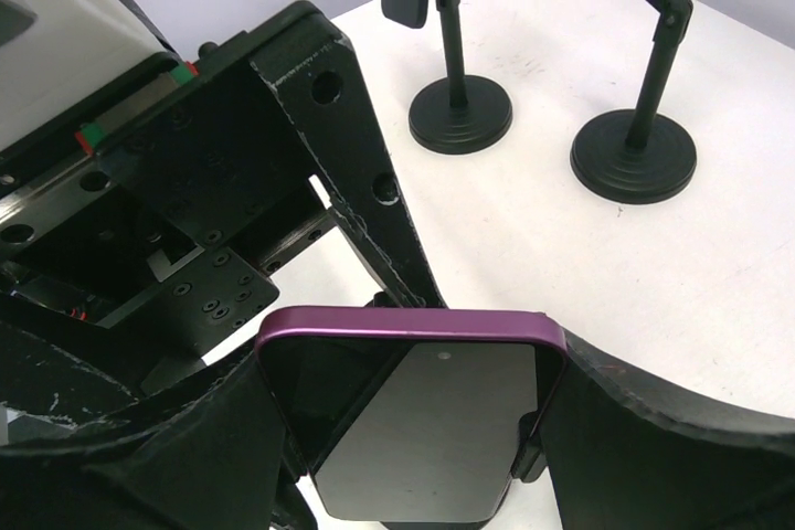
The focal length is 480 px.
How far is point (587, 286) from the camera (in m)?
0.40
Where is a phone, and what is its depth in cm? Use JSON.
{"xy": [406, 387], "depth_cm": 11.7}
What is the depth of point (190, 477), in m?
0.08
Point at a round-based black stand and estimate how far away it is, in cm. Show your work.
Position in the image: (634, 176)
Edge pixels: (572, 145), (693, 169)
Size in pixels = sqrt((693 - 572)^2 + (169 - 145)^2) = 123 px
True size: about 10.9 cm
Depth = focal length * true size / size in pixels = 480 * 10.9 / 123 = 42.5 cm
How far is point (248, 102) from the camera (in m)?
0.12
